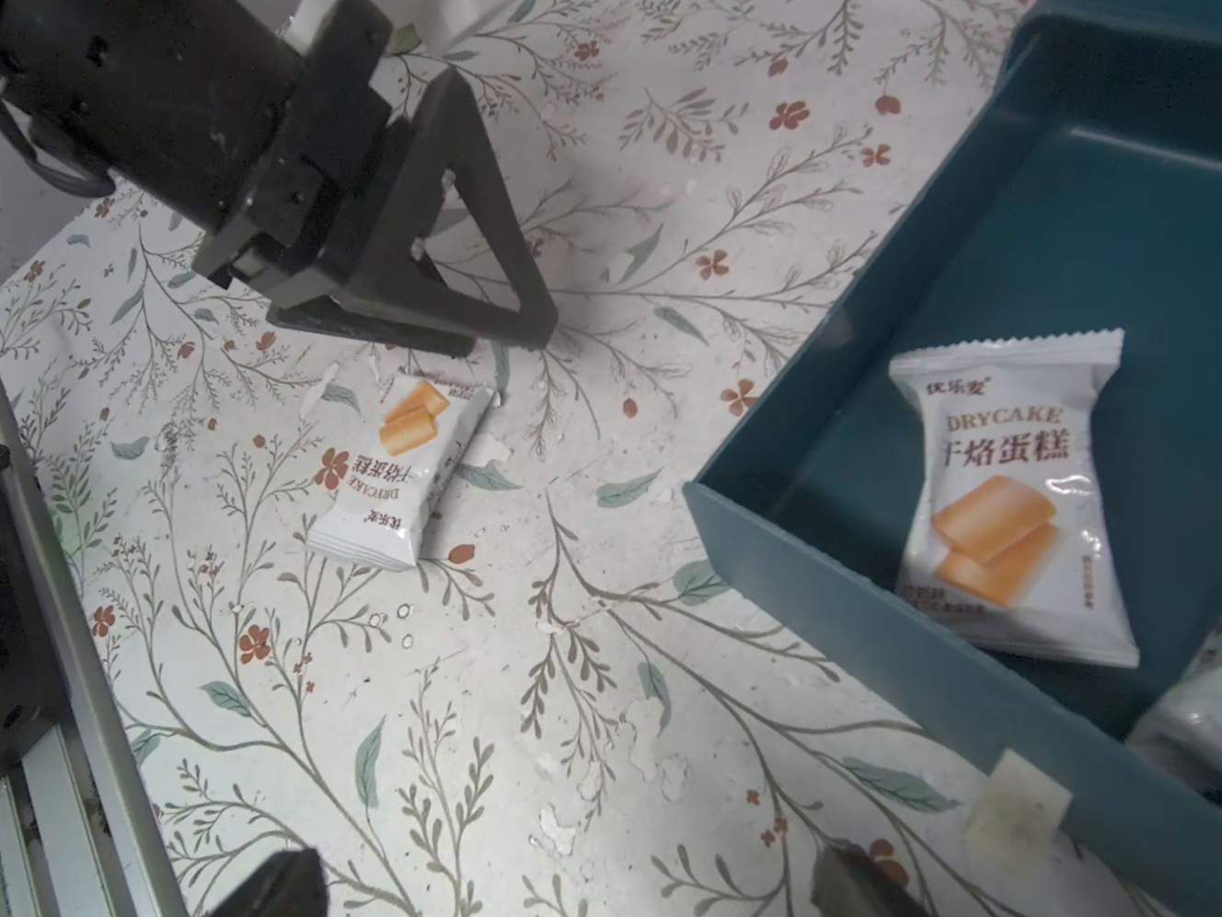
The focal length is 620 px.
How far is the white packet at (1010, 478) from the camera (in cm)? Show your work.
Actual size ≈ 8.4 cm
Edge pixels: (1004, 340), (1019, 654)
Size in the image = √((1019 - 1004)² + (654 - 340)²) = 314 px
Depth = focal length · actual size / size in the image = 620 · 8.4 / 314 = 16.6 cm
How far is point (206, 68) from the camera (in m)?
0.16
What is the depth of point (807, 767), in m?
0.18
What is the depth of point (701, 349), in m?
0.25
